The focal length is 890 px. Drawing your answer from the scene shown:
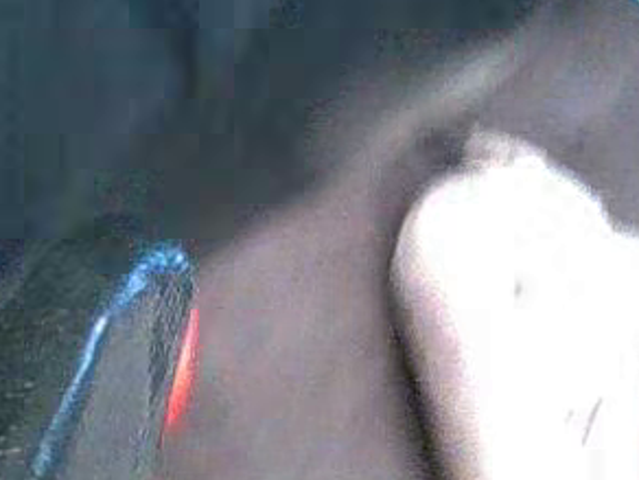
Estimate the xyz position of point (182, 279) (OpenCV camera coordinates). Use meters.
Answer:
(-0.015, 0.004, 0.097)

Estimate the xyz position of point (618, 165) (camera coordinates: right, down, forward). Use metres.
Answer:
(0.271, -0.067, 0.808)

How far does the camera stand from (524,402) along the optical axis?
0.543m

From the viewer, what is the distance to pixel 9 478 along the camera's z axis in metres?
0.058

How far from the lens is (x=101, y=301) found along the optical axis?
7.4 cm

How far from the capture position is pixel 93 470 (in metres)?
0.067

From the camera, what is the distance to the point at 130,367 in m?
0.076

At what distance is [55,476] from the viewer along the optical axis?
0.061 m

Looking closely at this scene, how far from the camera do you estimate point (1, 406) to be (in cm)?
6.3

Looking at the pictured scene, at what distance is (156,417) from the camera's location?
87 millimetres

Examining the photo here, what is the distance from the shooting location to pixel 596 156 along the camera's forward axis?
80.7 cm

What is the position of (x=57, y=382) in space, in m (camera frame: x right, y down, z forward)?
(-0.019, 0.011, 0.065)
